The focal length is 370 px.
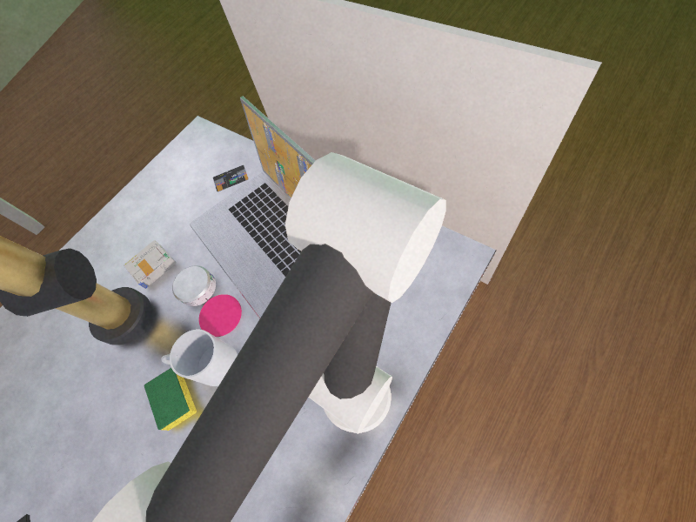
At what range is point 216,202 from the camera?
0.92m

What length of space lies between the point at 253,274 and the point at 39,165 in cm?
205.8

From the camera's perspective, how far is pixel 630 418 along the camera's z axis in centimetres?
115.5

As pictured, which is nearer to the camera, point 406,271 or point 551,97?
point 406,271

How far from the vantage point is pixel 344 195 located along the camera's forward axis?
27.6cm

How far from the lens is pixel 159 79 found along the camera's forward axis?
2.28 meters

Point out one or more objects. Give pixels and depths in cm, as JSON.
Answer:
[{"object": "coaster", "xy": [220, 315], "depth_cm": 77.7}, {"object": "box", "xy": [150, 264], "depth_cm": 83.2}, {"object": "sponge", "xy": [170, 399], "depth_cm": 68.2}, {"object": "mug", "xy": [198, 356], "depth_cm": 73.2}]

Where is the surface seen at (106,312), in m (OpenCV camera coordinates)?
(-0.469, 0.101, 0.719)

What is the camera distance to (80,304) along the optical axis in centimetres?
66.4

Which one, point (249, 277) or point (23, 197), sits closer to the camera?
point (249, 277)

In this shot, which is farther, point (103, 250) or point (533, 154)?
point (103, 250)

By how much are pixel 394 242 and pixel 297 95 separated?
101.9 cm

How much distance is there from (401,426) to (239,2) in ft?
4.37

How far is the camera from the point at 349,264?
0.28 metres

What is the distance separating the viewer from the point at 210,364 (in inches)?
24.90

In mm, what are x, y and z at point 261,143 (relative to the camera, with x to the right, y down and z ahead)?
(-191, -258, 817)

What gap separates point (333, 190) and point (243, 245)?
1.981 ft

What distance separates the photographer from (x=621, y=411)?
1.17 m
